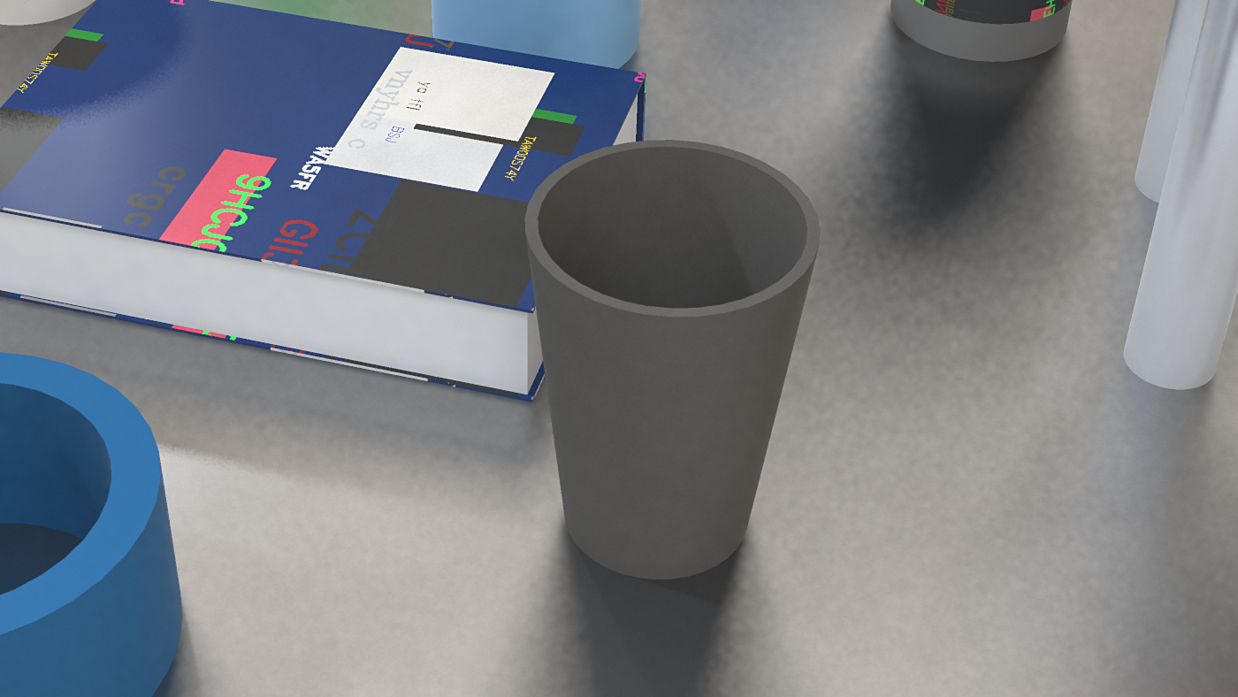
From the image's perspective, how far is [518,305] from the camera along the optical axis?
1.832ft

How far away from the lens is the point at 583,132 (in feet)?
2.041

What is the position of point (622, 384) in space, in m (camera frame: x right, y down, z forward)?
(0.001, 0.008, 0.478)

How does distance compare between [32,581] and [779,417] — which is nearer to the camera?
[32,581]

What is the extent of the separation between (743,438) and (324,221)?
0.152 m

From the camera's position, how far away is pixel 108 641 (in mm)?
468

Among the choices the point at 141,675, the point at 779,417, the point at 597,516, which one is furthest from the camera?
the point at 779,417

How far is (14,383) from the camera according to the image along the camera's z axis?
0.505m

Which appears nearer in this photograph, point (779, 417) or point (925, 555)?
point (925, 555)

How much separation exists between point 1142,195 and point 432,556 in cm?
26.9

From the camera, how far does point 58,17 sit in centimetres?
72.3

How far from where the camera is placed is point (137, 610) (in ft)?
1.559

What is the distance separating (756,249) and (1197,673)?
0.488ft

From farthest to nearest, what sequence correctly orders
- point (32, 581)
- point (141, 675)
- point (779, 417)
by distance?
point (779, 417) → point (141, 675) → point (32, 581)

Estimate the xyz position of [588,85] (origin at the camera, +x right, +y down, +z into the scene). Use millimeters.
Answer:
(-9, -81, 642)

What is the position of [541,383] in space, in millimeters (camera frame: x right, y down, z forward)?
(-22, 10, 584)

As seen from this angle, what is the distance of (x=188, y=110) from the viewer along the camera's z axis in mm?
625

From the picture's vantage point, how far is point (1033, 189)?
2.173ft

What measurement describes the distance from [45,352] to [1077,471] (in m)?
0.288

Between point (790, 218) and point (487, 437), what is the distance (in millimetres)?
117

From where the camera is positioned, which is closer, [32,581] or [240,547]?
[32,581]

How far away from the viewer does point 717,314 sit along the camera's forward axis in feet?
1.512

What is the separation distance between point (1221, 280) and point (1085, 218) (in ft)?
0.297
